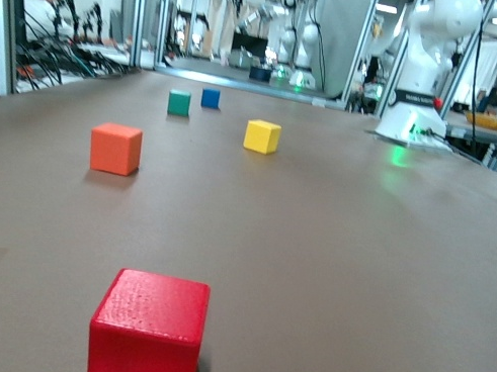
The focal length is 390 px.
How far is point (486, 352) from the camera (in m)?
0.282
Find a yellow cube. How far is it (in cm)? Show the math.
Pixel: (261, 134)
Edges: (246, 133), (278, 140)
Span in the image = √((278 - 246)² + (140 - 133)²) = 33 px
Actual span ≈ 6.1 cm
Distance = focal length × actual span / span in the image = 390 × 6.1 / 33 = 72.1 cm
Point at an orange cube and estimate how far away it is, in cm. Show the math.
Pixel: (115, 150)
Edges: (91, 146), (140, 151)
Span in the image = √((140 - 91)² + (151 - 146)²) = 49 px
Actual span ≈ 5.9 cm
Distance = focal length × actual span / span in the image = 390 × 5.9 / 49 = 47.0 cm
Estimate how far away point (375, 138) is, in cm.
118.6
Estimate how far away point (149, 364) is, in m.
0.171
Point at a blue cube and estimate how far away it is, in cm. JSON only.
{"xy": [210, 94], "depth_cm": 112.7}
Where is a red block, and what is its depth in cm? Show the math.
Pixel: (147, 326)
Edges: (90, 332), (198, 352)
Span in the image = √((198 - 90)² + (352 - 332)²) = 110 px
Actual span ≈ 4.6 cm
Distance = focal length × actual span / span in the image = 390 × 4.6 / 110 = 16.3 cm
